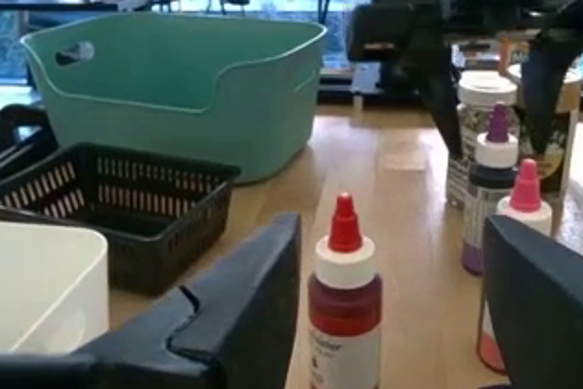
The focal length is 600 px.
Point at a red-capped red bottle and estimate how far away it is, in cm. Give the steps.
Position in the image: (343, 315)
Edges: (310, 312), (382, 312)
Size in the image = 382 − 310 = 72 px
Actual size ≈ 3.3 cm
Depth = focal length × actual size / size in the image = 600 × 3.3 / 72 = 27.5 cm
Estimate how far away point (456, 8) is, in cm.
38.4
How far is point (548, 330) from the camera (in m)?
0.079
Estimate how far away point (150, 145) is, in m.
0.547
